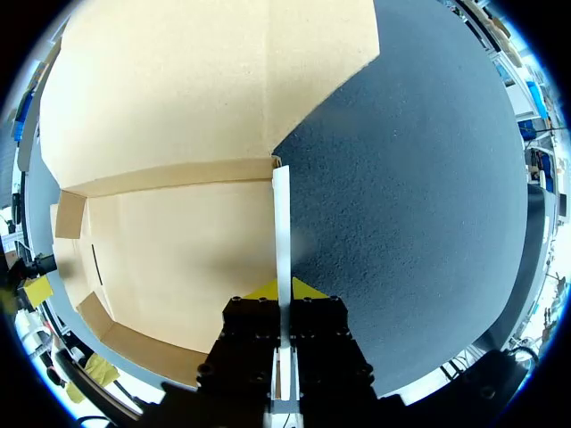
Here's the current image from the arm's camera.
1. What's the length of the vector from the spot at pixel (390,166) to the dark desk at (401,178)?
12mm
2. Tell me the distance between the camera and the dark desk at (401,178).
106mm
3. distance from the spot at pixel (390,360) to the half-folded brown cardboard box at (179,242)?
212mm
4. If I'm looking through this camera, how far away is the half-folded brown cardboard box at (179,242)?
102mm
5. The spot at pixel (246,131) to the spot at pixel (349,110), how far?
66mm
6. How far does the camera sit from the spot at pixel (349,110)?
101mm
